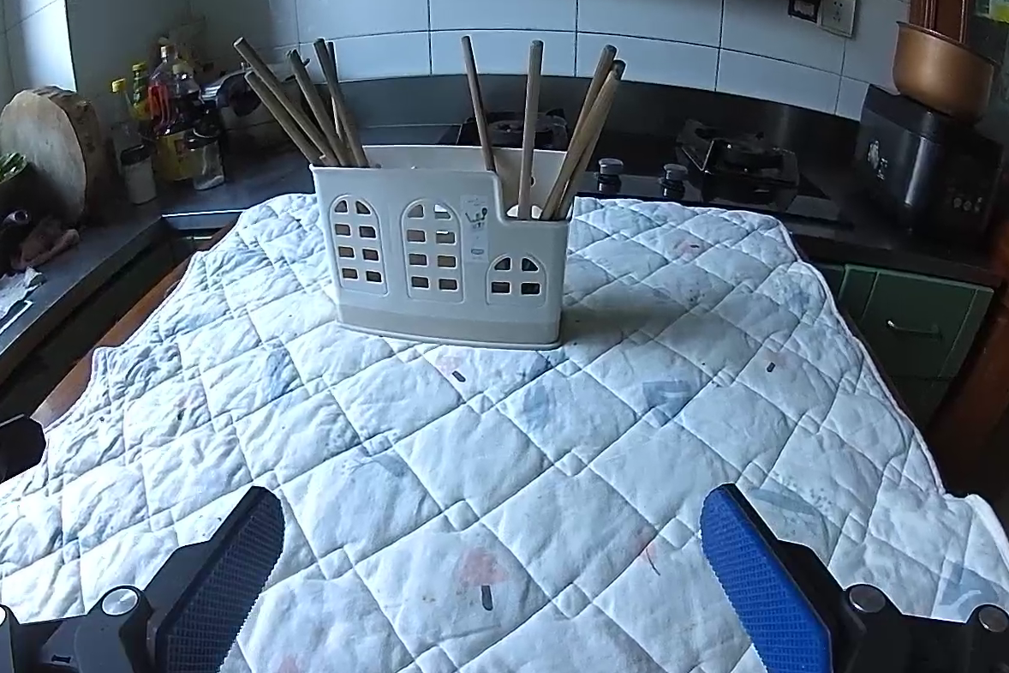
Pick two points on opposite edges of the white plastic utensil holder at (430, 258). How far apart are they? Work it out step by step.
Physical size ≈ 15.8 cm
Opposite edges: (436, 341), (441, 146)
Apparent size = √((441 − 436)² + (341 − 146)²) = 195 px
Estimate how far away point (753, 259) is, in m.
0.547
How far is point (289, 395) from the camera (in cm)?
37.8
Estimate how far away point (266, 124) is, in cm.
100.5
